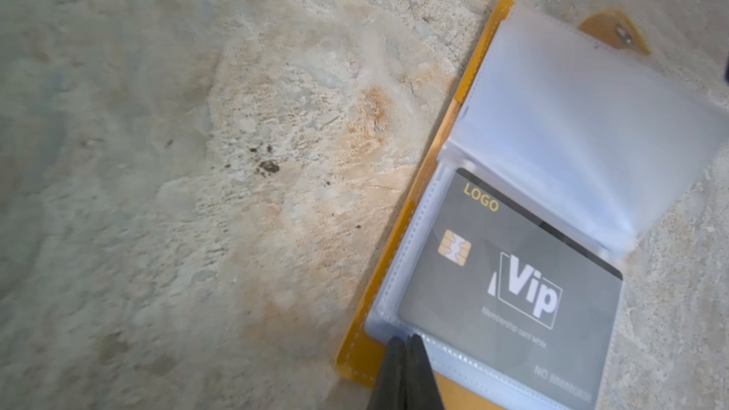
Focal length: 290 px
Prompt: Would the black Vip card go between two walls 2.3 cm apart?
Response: No.

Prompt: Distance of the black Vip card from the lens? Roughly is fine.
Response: About 11 cm.

